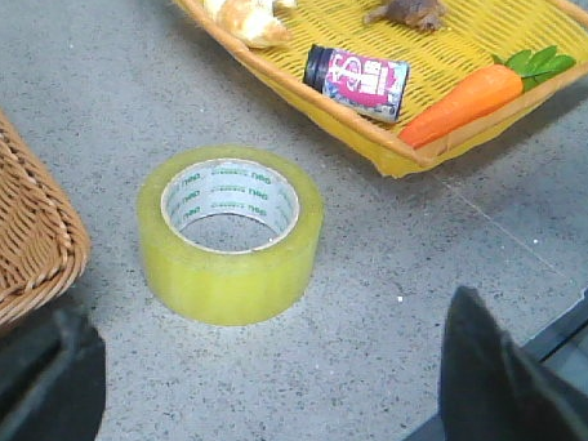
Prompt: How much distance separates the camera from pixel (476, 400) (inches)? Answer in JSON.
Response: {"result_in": 4.0}

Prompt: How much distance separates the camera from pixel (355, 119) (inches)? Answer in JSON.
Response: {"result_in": 16.3}

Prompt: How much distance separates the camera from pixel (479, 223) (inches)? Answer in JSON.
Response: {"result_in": 17.8}

